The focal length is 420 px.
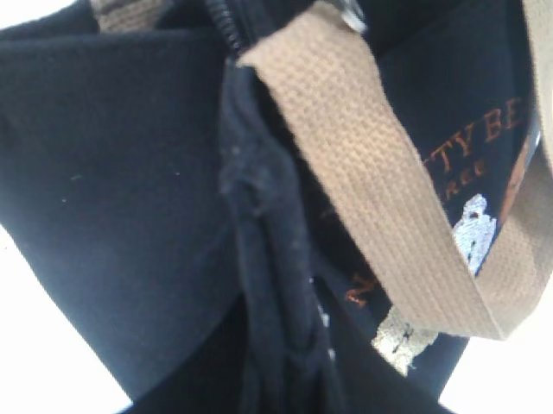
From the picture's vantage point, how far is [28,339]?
234 mm

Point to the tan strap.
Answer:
(389, 190)

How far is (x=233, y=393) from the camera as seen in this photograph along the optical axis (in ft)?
0.217

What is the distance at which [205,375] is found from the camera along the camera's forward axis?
0.235ft

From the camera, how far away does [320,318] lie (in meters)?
0.092

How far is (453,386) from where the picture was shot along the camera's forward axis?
0.638ft

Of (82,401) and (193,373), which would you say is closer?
(193,373)

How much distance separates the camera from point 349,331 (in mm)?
87

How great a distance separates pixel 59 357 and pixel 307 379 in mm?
189

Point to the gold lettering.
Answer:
(467,147)

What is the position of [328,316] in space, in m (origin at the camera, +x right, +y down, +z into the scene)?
(0.011, 0.027, 0.093)

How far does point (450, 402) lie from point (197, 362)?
6.31 inches

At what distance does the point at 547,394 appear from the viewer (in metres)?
0.184

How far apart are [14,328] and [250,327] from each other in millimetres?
212

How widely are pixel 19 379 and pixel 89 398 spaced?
43mm

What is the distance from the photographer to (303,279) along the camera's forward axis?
9.6 centimetres

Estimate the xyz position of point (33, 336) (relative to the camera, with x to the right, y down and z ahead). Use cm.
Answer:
(-13.3, 7.9, 23.4)
